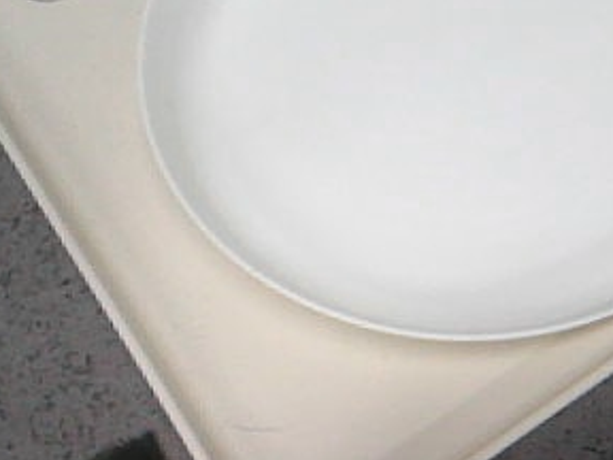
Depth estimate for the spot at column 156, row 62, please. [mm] approximately 304 mm
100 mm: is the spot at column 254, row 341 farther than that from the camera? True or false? true
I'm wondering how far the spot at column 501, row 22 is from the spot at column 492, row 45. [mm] approximately 9 mm
